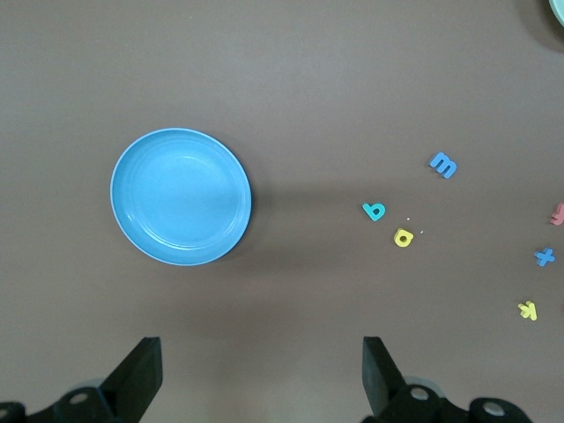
Using the gripper's own axes, the move from the fingertips to the blue plate at (181, 189) is 5.5 inches left, 2.7 inches up and 13.3 inches forward.
